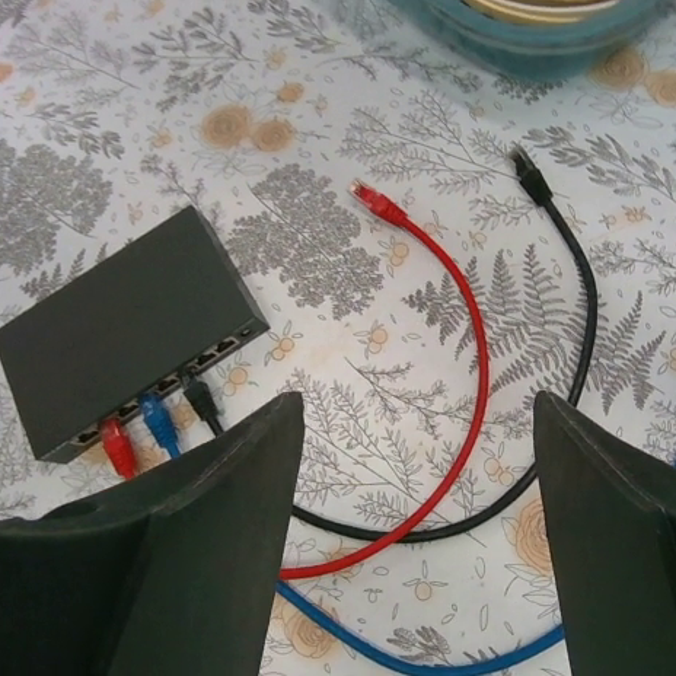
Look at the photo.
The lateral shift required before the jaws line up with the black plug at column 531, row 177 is 70 millimetres right.
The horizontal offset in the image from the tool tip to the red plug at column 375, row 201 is 31 millimetres left.
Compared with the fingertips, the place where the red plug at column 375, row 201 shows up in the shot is higher.
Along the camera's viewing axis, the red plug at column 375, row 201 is 378 millimetres out.
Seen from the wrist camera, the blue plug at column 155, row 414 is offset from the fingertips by 163 millimetres left.
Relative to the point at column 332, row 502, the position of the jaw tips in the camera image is higher.
